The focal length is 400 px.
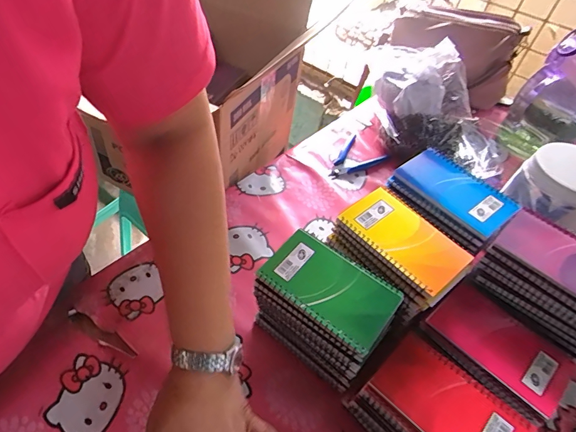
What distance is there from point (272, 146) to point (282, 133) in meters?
0.04

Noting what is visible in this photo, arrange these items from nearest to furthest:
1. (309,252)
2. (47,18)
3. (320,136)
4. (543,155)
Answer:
1. (47,18)
2. (309,252)
3. (543,155)
4. (320,136)

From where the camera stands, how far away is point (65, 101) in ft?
0.59

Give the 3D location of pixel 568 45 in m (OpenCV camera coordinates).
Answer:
(0.438, -0.272, 0.696)

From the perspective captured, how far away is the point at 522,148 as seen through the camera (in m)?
0.80

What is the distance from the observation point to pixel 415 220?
507 millimetres

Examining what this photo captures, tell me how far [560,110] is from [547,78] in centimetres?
9.2

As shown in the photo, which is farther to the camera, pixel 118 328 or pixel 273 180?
pixel 273 180

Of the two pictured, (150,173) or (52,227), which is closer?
(52,227)

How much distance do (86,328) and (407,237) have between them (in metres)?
0.41

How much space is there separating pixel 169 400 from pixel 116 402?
5.06 inches

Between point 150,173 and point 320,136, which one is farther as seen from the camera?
point 320,136

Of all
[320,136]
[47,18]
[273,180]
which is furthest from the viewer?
[320,136]

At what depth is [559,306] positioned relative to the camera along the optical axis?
1.520ft

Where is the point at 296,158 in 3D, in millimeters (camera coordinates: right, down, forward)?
(11, -104, 730)

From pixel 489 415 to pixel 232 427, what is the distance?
0.25 meters

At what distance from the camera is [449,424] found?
1.340 ft

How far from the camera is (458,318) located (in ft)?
1.59

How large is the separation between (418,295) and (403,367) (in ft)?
0.25

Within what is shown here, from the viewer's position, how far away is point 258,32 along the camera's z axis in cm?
75.3

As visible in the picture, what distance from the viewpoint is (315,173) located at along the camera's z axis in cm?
69.8

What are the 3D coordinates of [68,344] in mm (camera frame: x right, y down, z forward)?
(-259, 152, 445)

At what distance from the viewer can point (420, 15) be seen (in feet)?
2.81
